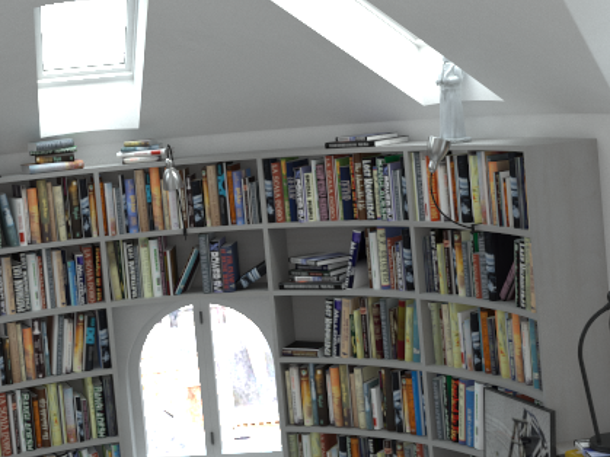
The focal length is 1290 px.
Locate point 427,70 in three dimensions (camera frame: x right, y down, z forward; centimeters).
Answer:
(64, -83, 683)

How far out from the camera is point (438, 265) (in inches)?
265

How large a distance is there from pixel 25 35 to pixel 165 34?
726 millimetres

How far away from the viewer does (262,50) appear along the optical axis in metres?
6.71

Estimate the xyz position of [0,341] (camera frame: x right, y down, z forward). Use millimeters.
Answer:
(-1697, 632, 7141)

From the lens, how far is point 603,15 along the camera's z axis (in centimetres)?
465

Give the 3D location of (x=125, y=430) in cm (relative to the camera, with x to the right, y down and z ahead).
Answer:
(-107, 120, 774)

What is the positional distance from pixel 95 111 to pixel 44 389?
1611 mm

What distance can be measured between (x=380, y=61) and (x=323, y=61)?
292 mm

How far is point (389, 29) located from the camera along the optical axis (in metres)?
6.72

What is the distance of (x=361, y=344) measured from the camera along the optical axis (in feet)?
23.4

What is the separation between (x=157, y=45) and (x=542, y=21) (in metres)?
2.50

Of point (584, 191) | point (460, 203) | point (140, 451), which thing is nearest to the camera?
point (584, 191)

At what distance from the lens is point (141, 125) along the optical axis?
7428 millimetres

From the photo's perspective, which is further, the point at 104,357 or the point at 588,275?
the point at 104,357

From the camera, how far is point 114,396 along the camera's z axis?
7.41 metres

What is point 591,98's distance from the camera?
5.71m

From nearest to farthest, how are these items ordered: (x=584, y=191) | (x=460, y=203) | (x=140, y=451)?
(x=584, y=191) < (x=460, y=203) < (x=140, y=451)

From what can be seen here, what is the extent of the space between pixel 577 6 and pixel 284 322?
3.35m

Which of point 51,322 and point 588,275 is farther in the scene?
point 51,322

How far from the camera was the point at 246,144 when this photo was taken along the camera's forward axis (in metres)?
7.55

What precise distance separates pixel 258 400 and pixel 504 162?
87.9ft

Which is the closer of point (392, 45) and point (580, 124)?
point (580, 124)
